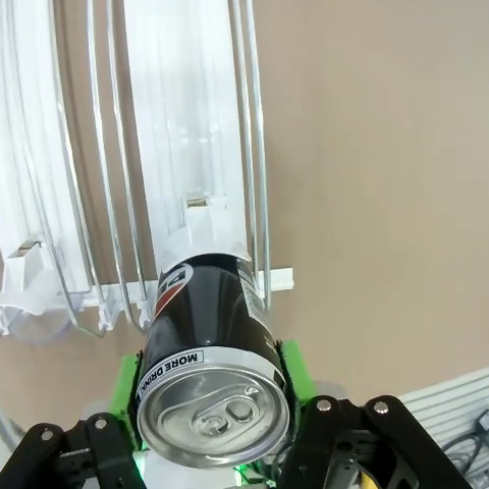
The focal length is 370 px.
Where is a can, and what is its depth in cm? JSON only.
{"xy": [211, 402], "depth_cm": 11.4}
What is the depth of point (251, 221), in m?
0.248
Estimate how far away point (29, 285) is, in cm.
21.6
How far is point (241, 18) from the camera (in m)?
0.197
